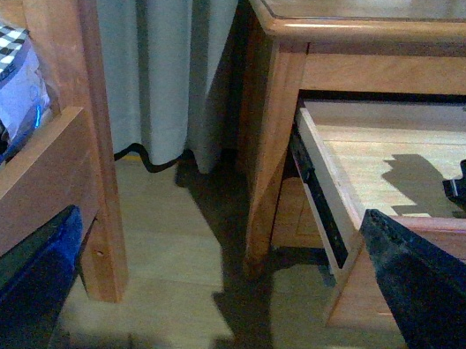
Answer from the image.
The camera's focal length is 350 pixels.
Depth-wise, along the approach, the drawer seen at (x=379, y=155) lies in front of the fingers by 25.6cm.
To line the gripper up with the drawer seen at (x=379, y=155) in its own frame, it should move 20.5cm to the right and 13.4cm down.
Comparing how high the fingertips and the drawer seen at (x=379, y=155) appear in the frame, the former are lower.
